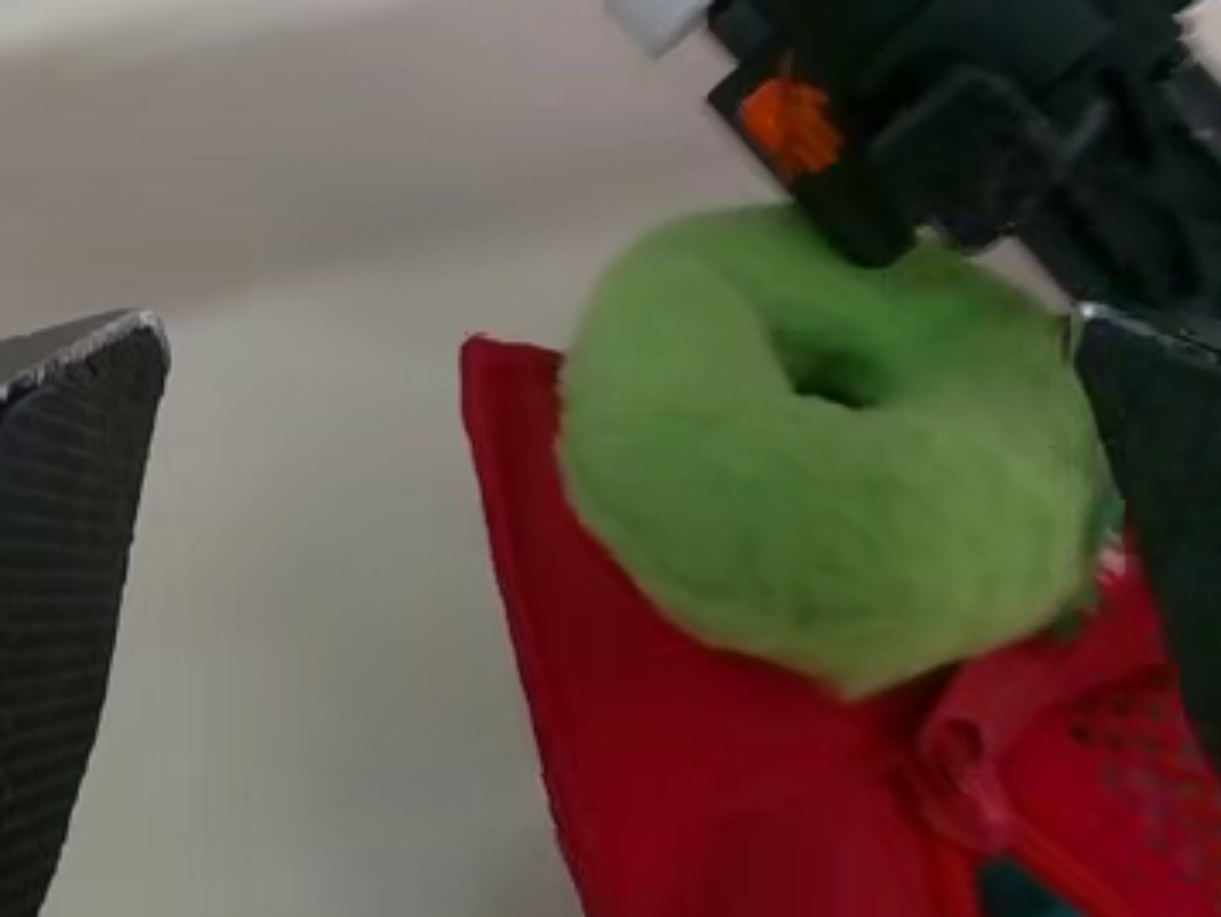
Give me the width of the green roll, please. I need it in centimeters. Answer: 5.3
